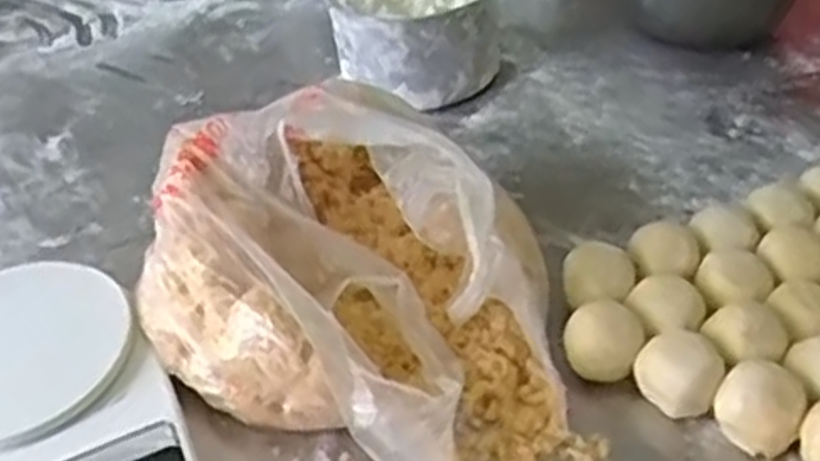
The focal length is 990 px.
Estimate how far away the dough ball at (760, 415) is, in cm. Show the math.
Opposite edges: (758, 359), (758, 457)
Real span: about 5.1 cm
Span in pixels = 457 - 359 = 98 px
Distance from the camera = focal length * real span / span in pixels = 990 * 5.1 / 98 = 51.5 cm
